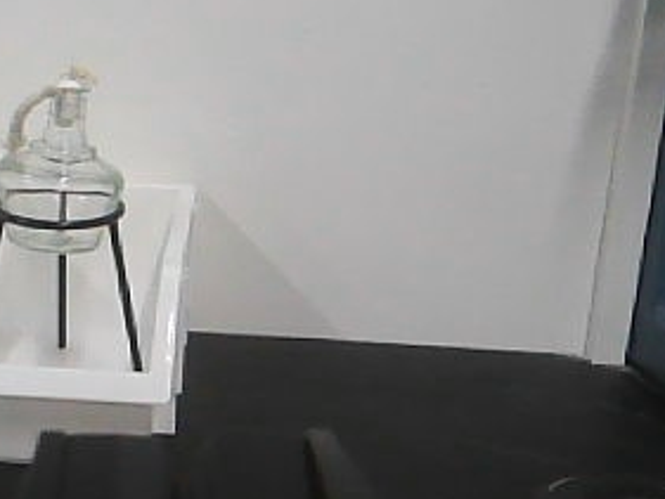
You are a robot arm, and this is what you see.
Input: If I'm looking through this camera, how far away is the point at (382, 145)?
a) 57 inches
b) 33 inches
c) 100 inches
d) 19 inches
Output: b
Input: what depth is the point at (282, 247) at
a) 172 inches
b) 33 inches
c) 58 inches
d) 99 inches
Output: b
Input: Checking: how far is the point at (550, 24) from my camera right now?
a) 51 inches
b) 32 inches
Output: b
